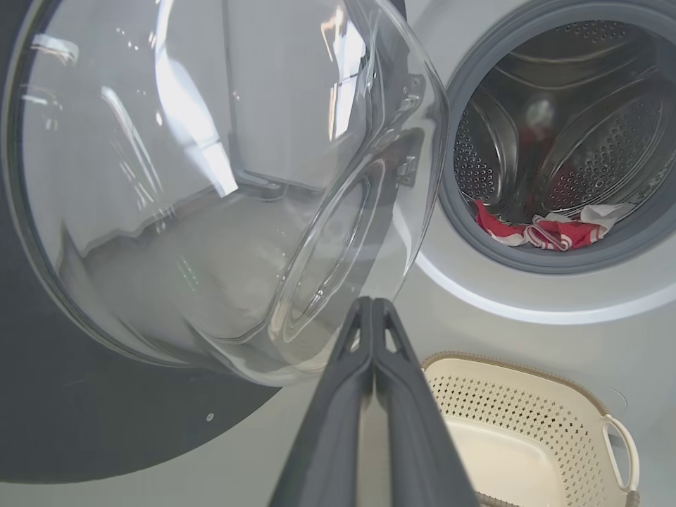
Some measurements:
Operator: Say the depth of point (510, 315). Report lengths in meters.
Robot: 0.464 m
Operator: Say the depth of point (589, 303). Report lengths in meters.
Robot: 0.429 m
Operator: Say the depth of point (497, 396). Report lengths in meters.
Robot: 0.509 m
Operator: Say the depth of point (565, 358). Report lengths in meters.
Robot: 0.466 m
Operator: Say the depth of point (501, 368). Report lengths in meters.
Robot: 0.494 m
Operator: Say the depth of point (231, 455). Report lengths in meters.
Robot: 0.444 m
